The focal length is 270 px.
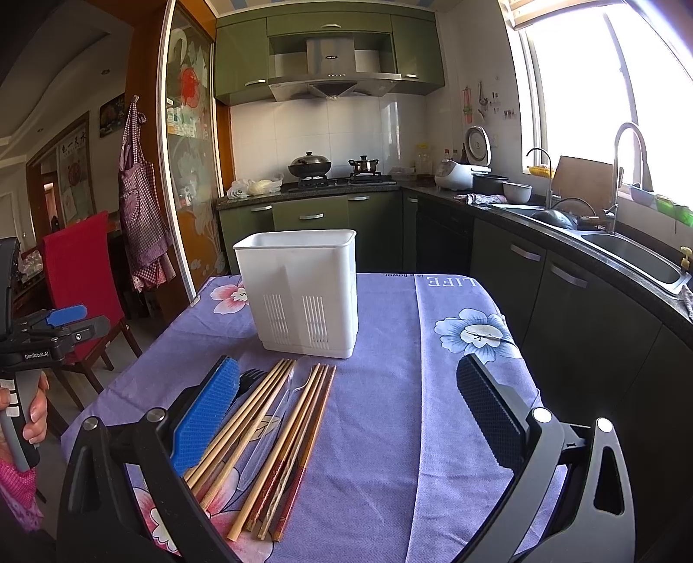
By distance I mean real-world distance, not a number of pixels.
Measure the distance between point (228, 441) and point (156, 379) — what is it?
0.580 feet

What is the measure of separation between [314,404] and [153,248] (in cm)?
125.4

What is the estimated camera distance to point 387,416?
0.255m

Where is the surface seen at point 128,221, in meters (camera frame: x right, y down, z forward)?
(-1.047, -0.314, 0.951)

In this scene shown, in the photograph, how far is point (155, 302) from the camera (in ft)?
6.003

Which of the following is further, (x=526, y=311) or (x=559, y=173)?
(x=559, y=173)

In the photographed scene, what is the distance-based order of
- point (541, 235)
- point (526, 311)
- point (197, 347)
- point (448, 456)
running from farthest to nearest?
point (526, 311) > point (541, 235) > point (197, 347) > point (448, 456)

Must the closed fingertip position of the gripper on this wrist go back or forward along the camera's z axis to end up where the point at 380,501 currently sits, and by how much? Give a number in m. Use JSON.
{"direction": "forward", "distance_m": 0.040}

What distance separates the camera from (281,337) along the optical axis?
0.348m

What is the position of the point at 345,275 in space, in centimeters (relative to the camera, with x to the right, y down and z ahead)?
(0.1, -1.1, 28.9)

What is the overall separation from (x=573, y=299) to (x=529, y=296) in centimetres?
18.6

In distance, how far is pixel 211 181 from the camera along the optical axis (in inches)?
62.59

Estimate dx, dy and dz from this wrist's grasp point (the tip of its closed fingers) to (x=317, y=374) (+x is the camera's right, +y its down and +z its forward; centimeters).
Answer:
(-3.4, 7.4, 18.9)

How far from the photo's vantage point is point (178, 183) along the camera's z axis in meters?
1.143

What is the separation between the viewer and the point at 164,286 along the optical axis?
1.253m

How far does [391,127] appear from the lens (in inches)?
79.58

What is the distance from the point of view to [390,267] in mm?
1965

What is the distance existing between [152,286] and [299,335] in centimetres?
134.5

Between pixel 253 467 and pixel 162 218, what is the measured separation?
1322mm

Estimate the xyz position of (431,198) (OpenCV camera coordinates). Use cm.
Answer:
(44.9, -45.0, 127.6)

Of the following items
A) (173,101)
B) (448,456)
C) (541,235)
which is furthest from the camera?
(173,101)

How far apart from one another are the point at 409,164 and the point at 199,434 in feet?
8.143

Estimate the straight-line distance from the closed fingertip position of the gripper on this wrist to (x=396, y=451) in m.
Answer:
0.155

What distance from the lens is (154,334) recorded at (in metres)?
1.626

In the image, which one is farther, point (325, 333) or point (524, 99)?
point (524, 99)

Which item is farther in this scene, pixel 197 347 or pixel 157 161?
pixel 157 161

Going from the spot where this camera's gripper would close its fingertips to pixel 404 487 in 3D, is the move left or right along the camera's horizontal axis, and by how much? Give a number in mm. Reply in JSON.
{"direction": "right", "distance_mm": 50}
